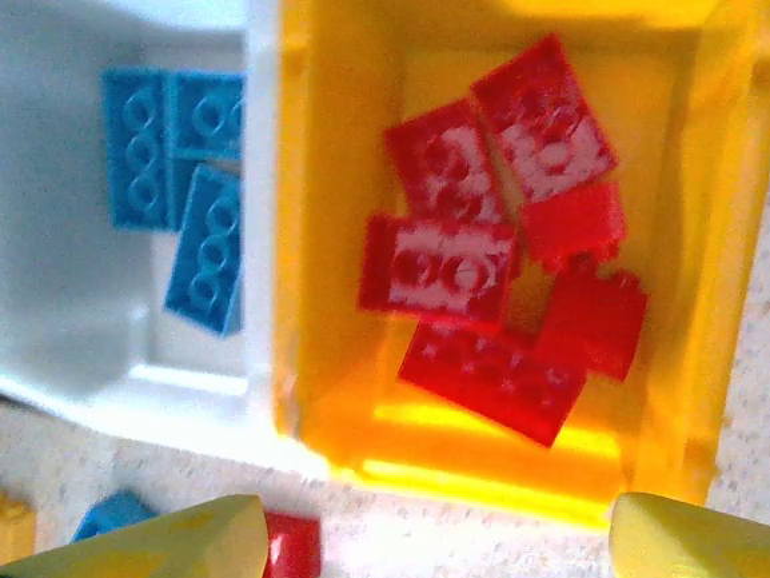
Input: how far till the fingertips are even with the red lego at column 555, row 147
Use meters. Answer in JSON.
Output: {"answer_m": 0.111}
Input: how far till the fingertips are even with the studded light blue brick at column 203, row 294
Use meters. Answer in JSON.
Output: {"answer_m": 0.134}
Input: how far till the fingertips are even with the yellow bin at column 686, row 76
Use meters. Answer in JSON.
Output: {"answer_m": 0.113}
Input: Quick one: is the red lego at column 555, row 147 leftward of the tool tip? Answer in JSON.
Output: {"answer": false}
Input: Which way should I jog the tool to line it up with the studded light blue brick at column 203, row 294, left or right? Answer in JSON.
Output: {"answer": "left"}
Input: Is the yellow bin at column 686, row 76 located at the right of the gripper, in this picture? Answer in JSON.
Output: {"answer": true}
